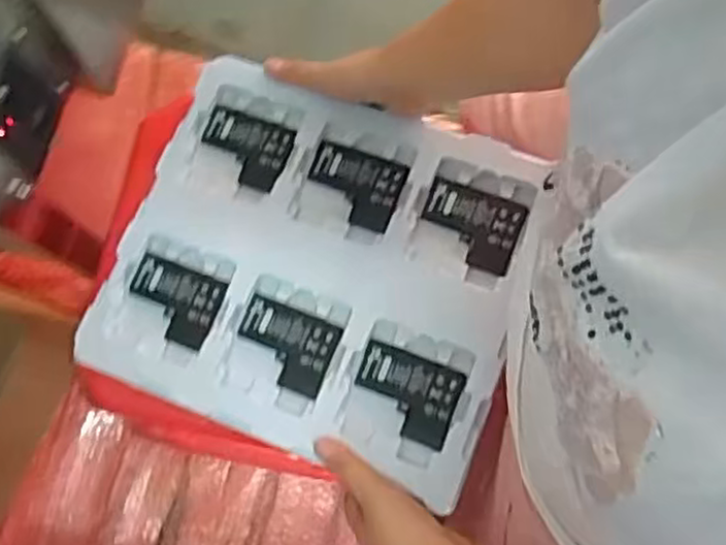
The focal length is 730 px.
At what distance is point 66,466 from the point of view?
1042 millimetres

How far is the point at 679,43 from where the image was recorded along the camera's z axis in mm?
226

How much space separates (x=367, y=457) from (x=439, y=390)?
2.85 inches

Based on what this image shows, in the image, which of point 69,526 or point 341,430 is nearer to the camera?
point 341,430

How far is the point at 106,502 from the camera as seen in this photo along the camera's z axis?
105.4 cm

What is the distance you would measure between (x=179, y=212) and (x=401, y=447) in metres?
0.259

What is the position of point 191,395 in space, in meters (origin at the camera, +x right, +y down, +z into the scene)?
(-0.132, 0.095, 0.565)

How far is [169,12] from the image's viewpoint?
3.822ft

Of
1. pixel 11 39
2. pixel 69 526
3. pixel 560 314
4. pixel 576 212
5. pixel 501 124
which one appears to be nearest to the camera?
pixel 560 314

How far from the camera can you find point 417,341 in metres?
0.558

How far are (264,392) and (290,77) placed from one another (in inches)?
10.19

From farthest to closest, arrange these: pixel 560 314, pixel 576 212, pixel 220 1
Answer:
pixel 220 1 → pixel 576 212 → pixel 560 314

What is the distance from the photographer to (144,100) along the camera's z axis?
117.8 cm

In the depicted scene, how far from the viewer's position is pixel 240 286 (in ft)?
1.908

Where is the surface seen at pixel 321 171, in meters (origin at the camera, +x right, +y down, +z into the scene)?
(-0.034, -0.083, 0.604)

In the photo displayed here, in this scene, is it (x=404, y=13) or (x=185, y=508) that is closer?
(x=185, y=508)

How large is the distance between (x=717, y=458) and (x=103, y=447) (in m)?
0.994

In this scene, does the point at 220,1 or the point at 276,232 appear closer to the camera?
the point at 276,232

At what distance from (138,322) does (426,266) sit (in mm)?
232

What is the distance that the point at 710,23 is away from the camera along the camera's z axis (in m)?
0.214

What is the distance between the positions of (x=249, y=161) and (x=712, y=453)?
0.475 metres

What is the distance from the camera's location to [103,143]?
3.763 ft

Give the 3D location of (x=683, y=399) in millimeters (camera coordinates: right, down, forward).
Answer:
(91, 36, 210)
